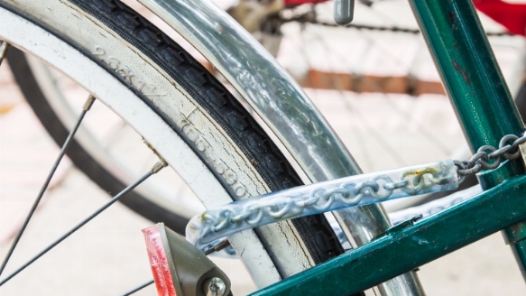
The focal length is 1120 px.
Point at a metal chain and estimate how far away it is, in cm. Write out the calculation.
Location: (334, 196)
Edge pixels: (216, 223), (446, 178)
Span in the image = sqrt((446 - 216)^2 + (223 - 178)^2) = 234 px
Actual span: about 11.6 cm
Depth = focal length * actual span / span in the image = 1120 * 11.6 / 234 = 55.5 cm
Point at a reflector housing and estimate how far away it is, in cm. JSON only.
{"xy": [162, 272], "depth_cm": 56.9}
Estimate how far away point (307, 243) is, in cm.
60.9
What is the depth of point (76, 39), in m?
0.598
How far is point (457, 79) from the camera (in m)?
0.573
